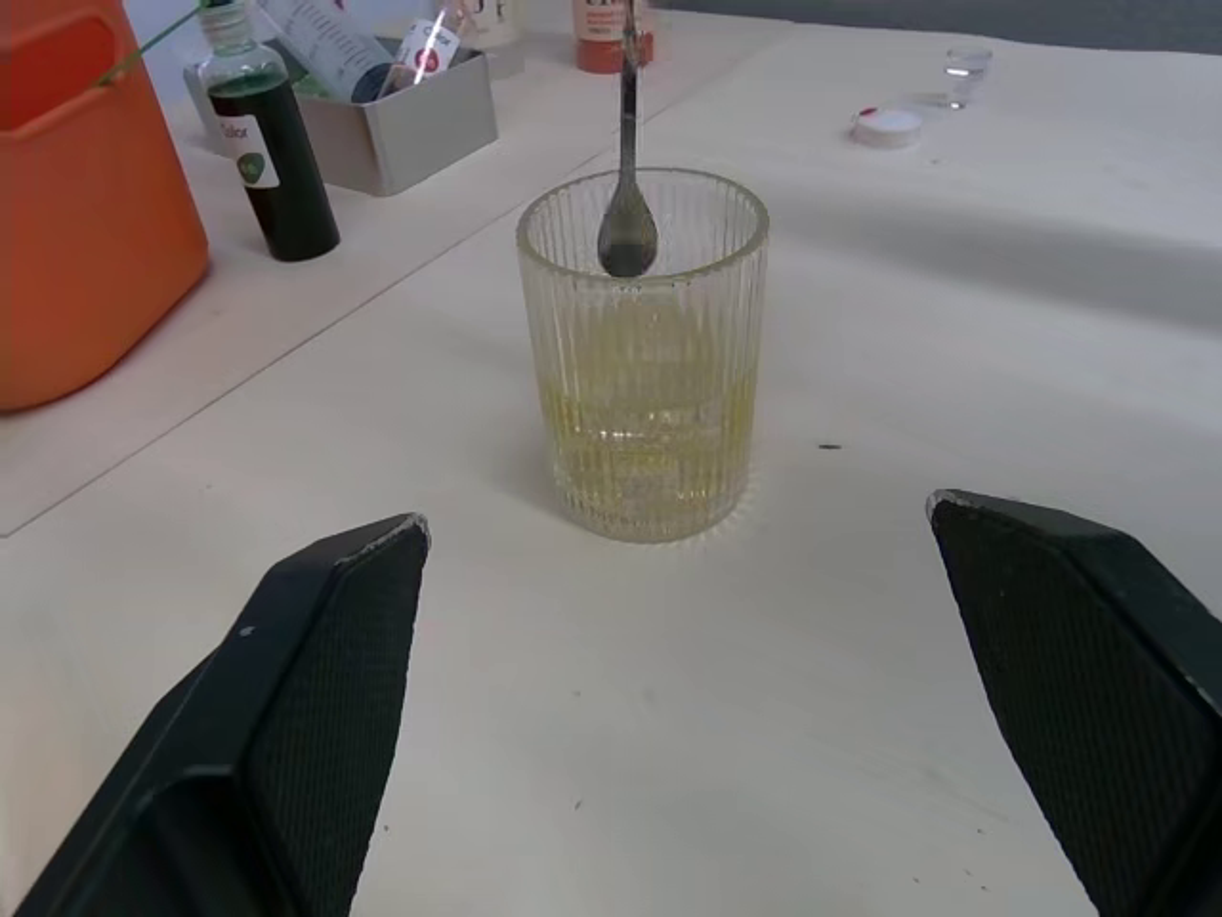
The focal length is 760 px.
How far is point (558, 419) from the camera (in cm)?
22.2
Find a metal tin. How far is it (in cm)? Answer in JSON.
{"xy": [392, 115], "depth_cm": 43.2}
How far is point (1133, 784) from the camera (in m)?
0.06
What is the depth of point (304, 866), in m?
0.06
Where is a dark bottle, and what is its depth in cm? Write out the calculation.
Position in the image: (273, 144)
Edge pixels: (228, 142), (299, 113)
Apparent size = √((299 − 228)² + (142 − 113)²) = 77 px
Real size ≈ 3.6 cm
Distance = focal length × real size ÷ apparent size = 760 × 3.6 ÷ 77 = 35.5 cm
